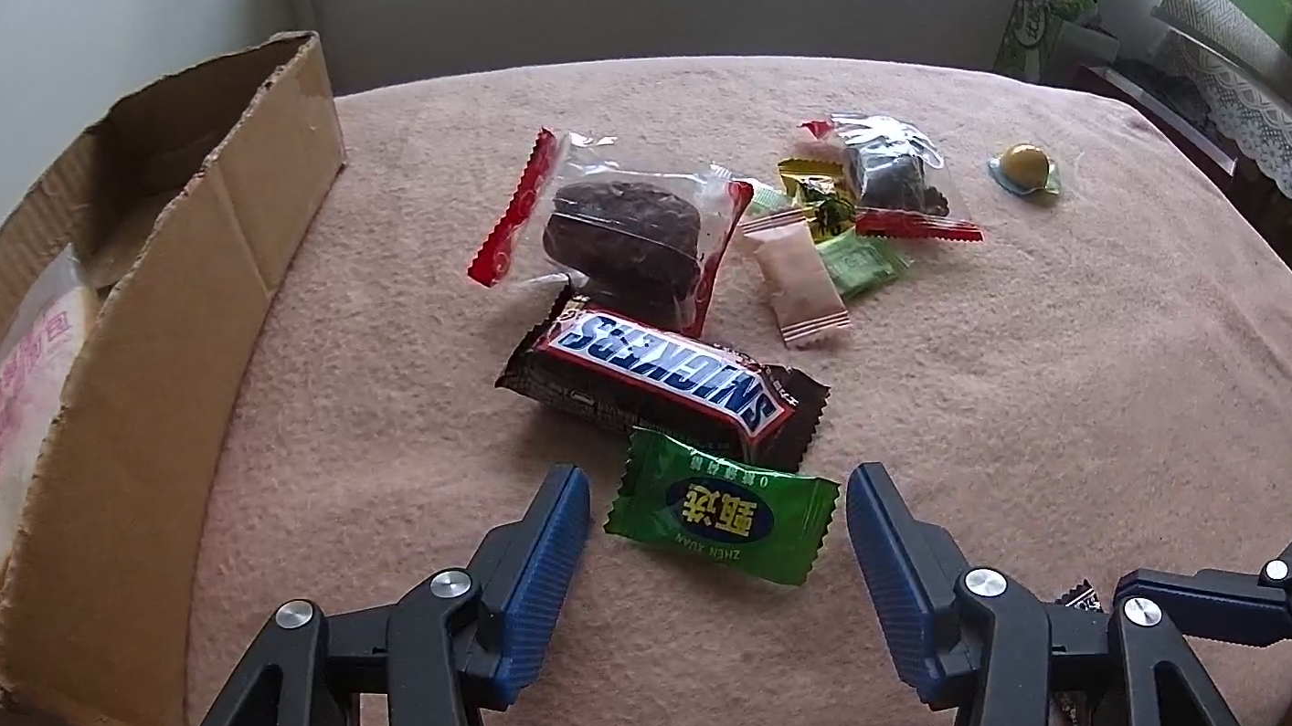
To push the pink packet at (802, 294) away from the yellow jelly cup, should I put my hand on the right or left side of the pink packet at (802, 294), as seen from the camera? Answer: Right.
If the yellow jelly cup were turned to face away from the pink packet at (802, 294), which way would it face in the image, right or left? Answer: Right.
